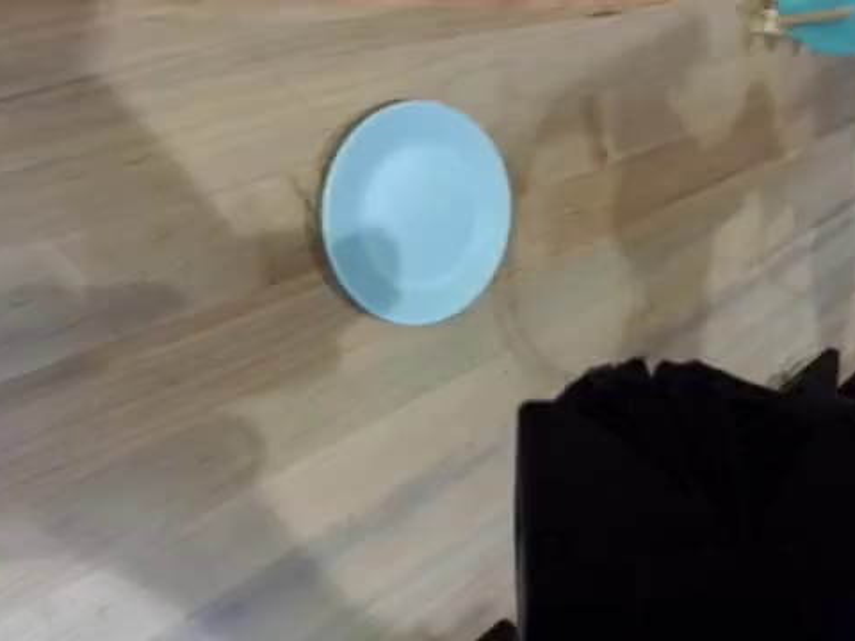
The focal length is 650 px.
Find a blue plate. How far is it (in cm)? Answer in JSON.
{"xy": [419, 193], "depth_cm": 33.5}
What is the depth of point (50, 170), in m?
0.236
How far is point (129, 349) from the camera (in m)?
0.266
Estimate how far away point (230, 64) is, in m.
0.268
